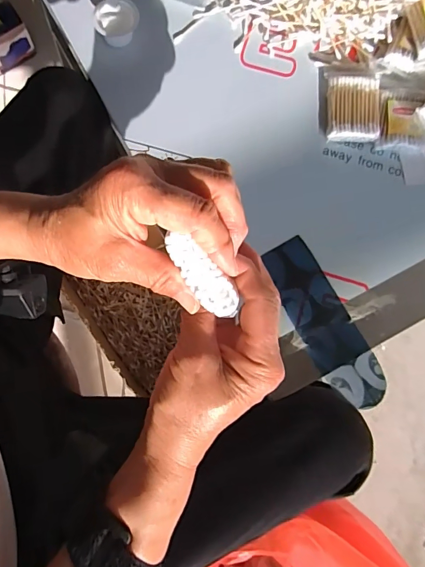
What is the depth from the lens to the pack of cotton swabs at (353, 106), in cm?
46.9
